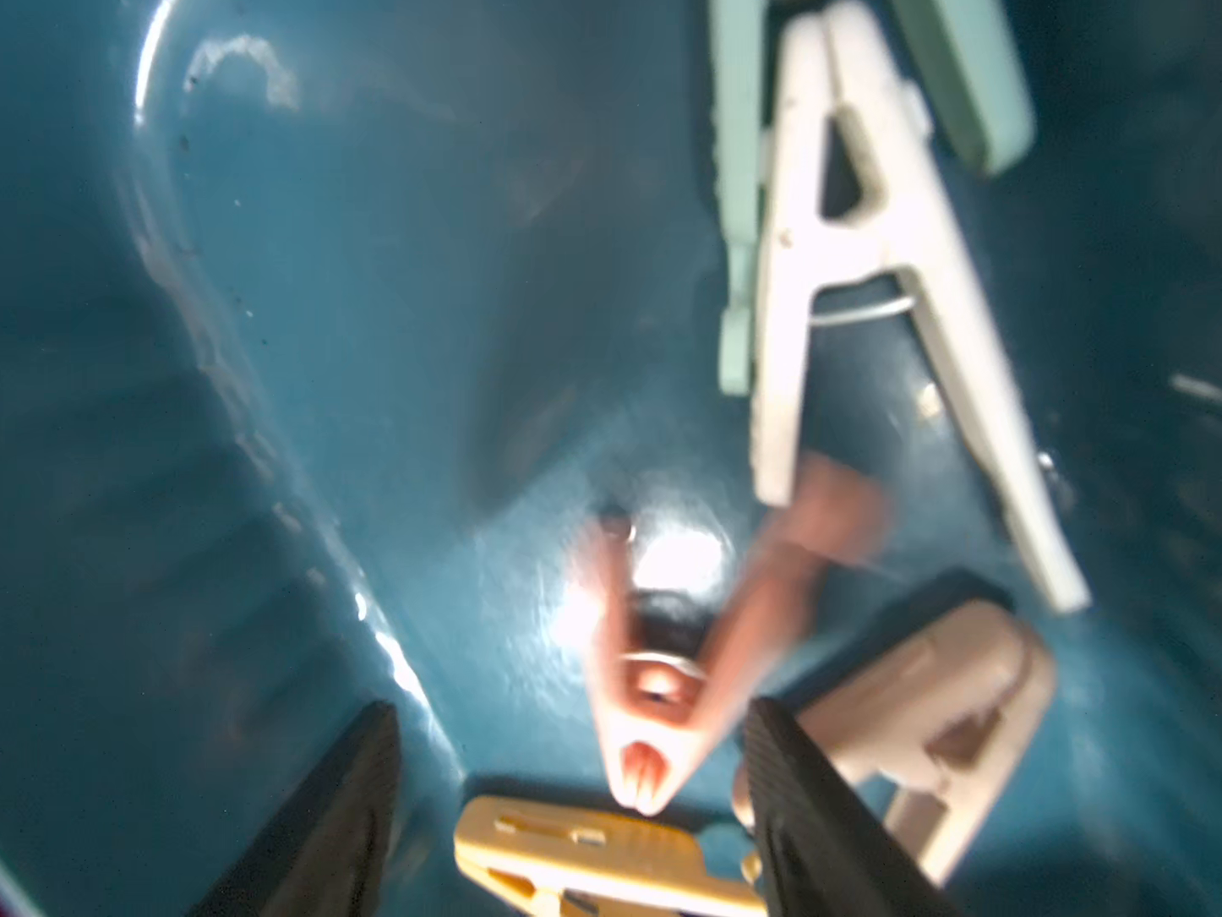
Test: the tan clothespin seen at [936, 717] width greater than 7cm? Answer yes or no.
no
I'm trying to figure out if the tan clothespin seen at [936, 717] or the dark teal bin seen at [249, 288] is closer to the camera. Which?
The tan clothespin is in front.
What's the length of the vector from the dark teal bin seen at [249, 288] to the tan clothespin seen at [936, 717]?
0.14m or so.
